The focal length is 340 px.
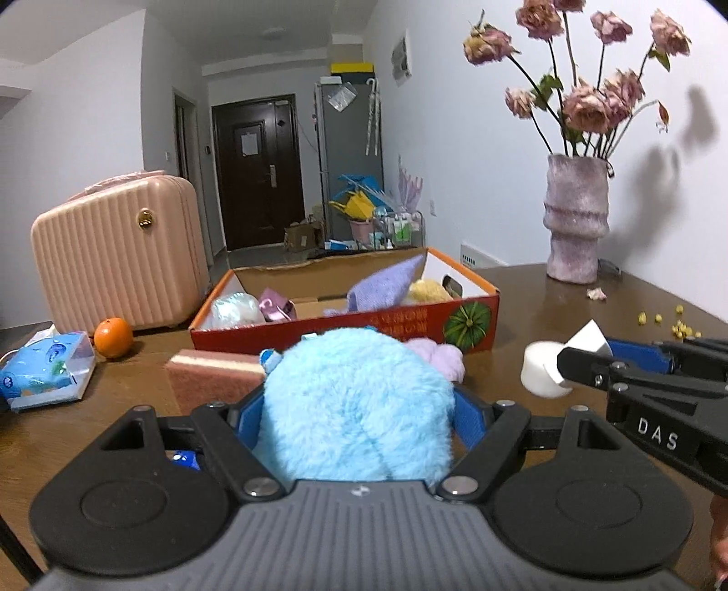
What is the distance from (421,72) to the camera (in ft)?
5.302

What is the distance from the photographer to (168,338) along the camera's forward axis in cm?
44.6

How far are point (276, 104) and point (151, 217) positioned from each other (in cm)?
447.5

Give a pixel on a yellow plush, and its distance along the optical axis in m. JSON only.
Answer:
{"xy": [429, 291], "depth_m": 0.423}

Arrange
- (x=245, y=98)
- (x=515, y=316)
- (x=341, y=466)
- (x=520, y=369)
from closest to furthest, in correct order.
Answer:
(x=341, y=466) → (x=520, y=369) → (x=515, y=316) → (x=245, y=98)

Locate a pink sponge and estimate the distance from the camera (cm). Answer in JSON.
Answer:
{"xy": [214, 370], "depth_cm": 23.8}

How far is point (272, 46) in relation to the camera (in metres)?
3.206

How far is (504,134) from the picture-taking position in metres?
1.044

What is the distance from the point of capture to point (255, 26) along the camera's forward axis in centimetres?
257.1

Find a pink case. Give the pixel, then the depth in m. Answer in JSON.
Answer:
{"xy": [119, 255], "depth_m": 0.407}

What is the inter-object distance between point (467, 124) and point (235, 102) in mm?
3884

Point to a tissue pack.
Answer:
(45, 370)

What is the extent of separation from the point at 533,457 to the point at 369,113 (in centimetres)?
305.5

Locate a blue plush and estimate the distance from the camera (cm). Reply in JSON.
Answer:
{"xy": [359, 404], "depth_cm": 11.7}

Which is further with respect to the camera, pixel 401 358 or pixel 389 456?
pixel 401 358

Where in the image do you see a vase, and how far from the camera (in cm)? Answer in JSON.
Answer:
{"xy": [576, 217], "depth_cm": 50.3}

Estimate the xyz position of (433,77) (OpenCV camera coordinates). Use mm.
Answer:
(376, -1202, 1483)

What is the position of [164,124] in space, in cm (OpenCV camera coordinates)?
(-183.0, -165.8, 243.2)

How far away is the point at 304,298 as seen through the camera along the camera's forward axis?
54.4 centimetres

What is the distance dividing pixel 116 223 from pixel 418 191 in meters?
1.911

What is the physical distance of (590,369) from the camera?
148mm

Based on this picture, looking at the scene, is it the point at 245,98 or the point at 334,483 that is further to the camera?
the point at 245,98

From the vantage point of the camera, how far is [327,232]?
3175 millimetres
